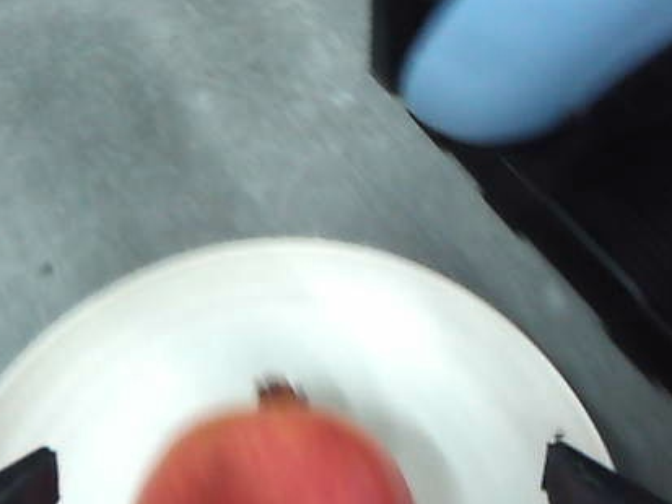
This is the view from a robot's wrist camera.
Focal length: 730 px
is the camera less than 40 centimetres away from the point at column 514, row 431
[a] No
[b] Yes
[b]
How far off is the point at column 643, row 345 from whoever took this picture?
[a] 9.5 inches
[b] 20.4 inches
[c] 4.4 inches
[a]
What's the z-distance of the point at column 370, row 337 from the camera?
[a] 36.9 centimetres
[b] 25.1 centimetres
[b]
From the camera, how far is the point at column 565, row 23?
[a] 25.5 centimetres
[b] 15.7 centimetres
[b]
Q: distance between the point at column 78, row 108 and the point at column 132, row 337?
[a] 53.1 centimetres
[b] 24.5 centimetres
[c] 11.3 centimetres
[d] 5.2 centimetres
[c]
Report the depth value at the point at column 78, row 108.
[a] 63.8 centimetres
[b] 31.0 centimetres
[b]
